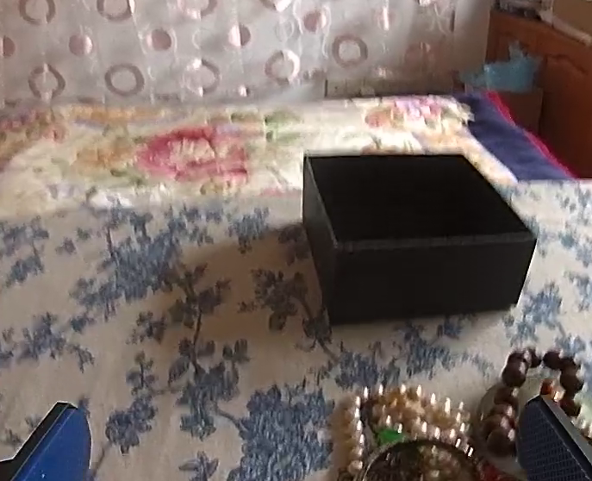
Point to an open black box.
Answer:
(412, 235)

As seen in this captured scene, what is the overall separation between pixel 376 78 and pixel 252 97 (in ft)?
1.76

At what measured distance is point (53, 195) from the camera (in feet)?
3.35

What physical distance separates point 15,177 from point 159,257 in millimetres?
847

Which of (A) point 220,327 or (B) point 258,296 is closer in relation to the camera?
(A) point 220,327

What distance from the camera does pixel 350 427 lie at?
250 mm

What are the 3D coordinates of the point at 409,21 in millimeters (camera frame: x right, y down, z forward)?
(480, -936, 2088)

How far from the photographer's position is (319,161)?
0.39 metres

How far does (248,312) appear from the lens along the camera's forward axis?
0.33m

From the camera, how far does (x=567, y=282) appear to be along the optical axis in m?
0.35

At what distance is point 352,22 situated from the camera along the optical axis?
81.96 inches

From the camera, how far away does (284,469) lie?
0.23 meters

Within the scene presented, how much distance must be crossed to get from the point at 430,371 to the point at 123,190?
0.90 m

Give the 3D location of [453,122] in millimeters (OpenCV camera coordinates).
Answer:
(440, -331, 1416)

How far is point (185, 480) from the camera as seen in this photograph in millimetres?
223

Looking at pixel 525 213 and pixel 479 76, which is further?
pixel 479 76

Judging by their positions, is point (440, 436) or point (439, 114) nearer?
point (440, 436)

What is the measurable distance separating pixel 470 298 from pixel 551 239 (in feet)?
0.45

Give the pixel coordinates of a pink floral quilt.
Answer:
(177, 150)
